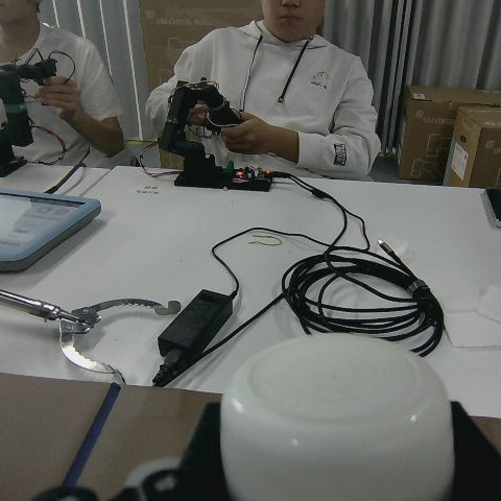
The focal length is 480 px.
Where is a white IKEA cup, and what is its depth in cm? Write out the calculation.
Pixel: (333, 416)
Endpoints: (221, 417), (450, 417)
Size in the image = 450 - 221 = 229 px
True size ≈ 5.8 cm
Depth = focal length · true size / size in the image = 480 · 5.8 / 229 = 12.2 cm
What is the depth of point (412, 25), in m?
2.859
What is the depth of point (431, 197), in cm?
98.1
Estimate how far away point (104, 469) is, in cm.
36.8
